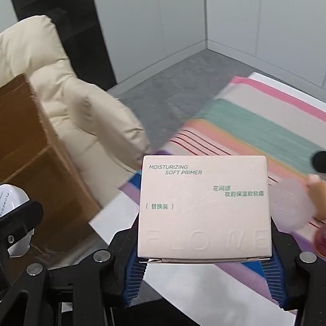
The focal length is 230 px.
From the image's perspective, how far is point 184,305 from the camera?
0.930 feet

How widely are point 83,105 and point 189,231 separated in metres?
0.493

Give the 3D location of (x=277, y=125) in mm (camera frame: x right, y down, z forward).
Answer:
(235, -77, 441)

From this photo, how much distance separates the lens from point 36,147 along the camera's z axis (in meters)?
0.553

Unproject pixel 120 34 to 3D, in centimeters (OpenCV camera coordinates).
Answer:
(-25.4, -68.2, 111.2)

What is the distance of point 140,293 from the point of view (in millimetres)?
709

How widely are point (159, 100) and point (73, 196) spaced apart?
3.397ft

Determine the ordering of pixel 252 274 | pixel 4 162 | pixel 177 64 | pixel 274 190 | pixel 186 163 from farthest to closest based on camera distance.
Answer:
pixel 177 64 → pixel 4 162 → pixel 274 190 → pixel 252 274 → pixel 186 163

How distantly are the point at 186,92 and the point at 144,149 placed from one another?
928 millimetres

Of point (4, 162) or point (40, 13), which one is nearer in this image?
point (4, 162)

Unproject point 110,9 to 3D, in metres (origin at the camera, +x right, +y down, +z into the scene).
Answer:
(-0.300, -0.761, 0.977)

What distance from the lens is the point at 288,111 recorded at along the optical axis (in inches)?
18.12

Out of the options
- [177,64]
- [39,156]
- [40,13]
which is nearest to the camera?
[39,156]

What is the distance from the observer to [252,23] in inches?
44.21

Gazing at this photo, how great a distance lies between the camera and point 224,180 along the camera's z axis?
3.34 inches

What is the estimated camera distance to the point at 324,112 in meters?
0.440

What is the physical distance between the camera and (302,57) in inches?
39.64

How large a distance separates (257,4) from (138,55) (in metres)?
0.754

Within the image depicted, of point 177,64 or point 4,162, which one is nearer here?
point 4,162

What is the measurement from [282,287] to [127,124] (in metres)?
0.403

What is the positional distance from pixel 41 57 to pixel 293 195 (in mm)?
690

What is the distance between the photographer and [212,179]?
0.086 m
